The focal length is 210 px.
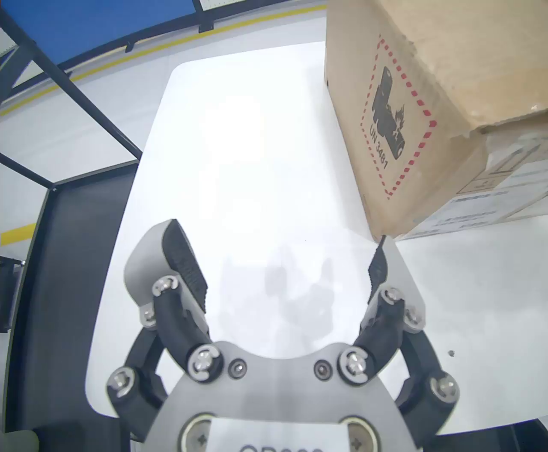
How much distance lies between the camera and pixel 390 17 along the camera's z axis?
12.0 centimetres

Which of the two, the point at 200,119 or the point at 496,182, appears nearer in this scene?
the point at 496,182

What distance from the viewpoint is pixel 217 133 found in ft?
1.082

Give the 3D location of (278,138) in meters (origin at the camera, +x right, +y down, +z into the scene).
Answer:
(0.001, -0.132, 0.307)

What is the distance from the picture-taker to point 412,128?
127 millimetres

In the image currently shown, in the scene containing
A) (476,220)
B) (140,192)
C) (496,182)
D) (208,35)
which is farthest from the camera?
(208,35)

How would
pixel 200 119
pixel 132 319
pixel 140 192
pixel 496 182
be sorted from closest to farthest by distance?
pixel 496 182, pixel 132 319, pixel 140 192, pixel 200 119

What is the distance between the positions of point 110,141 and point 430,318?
5.778ft

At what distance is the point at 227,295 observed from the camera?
0.755 ft

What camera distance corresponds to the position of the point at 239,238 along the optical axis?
255 mm

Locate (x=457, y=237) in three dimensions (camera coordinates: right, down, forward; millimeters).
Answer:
(201, 13, 221)

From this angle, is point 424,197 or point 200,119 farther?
point 200,119

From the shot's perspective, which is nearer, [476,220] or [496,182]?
[496,182]

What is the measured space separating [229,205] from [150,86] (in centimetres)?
179.3

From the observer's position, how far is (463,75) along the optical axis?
0.094 m

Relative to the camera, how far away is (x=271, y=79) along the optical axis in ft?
1.186

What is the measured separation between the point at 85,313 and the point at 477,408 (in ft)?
2.342

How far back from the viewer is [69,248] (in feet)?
1.760

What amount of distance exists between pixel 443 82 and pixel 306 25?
2.023 meters

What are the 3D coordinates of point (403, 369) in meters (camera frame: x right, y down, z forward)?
(0.117, 0.134, 0.182)

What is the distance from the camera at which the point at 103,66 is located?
1683 mm

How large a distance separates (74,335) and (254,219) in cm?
56.2

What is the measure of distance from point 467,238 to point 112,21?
2.632 meters
